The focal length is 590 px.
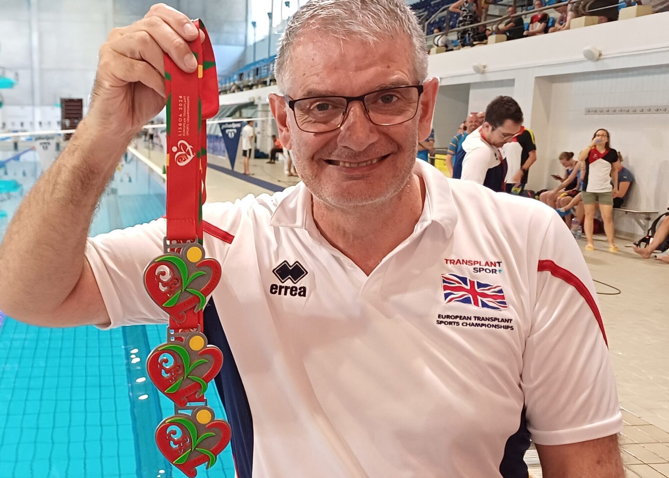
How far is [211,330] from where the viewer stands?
4.06ft

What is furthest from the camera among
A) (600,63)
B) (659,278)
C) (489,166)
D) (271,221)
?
(600,63)

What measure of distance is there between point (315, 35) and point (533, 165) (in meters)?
9.87

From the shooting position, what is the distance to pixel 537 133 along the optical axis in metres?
10.1

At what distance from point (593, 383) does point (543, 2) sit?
491 inches

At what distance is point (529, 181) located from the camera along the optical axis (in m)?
10.4

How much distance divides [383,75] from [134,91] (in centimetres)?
45

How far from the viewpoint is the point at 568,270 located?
1137 mm

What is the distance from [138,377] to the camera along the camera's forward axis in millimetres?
3913

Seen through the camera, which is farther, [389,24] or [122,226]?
[122,226]

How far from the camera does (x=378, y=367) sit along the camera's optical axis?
1.14 meters

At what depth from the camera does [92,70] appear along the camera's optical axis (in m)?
30.4

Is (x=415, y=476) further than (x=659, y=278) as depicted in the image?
No

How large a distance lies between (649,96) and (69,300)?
8934 mm

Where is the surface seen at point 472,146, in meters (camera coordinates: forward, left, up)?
(4.19, -0.97, 0.65)

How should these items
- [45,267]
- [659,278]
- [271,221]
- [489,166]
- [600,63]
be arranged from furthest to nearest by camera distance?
1. [600,63]
2. [659,278]
3. [489,166]
4. [271,221]
5. [45,267]

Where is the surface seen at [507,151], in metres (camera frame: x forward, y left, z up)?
(5.86, -1.71, 0.86)

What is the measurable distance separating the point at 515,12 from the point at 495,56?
1.19m

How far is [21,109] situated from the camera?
30.3 metres

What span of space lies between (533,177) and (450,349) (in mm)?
9930

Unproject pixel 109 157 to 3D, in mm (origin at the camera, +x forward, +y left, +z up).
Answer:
(1040, 397, 144)

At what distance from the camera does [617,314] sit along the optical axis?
477cm
